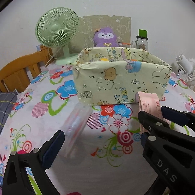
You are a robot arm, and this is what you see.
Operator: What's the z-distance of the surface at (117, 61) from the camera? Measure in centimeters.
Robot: I'd estimate 13.4 centimeters.
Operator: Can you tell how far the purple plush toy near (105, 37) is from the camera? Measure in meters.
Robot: 0.444 meters, roughly.
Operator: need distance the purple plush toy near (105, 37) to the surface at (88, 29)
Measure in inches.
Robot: About 6.2 inches apart.
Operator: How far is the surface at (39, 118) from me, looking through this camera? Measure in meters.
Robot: It's about 0.186 meters away.
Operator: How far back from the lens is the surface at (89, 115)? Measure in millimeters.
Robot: 184 millimeters from the camera.
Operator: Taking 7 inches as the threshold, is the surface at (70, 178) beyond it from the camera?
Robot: no
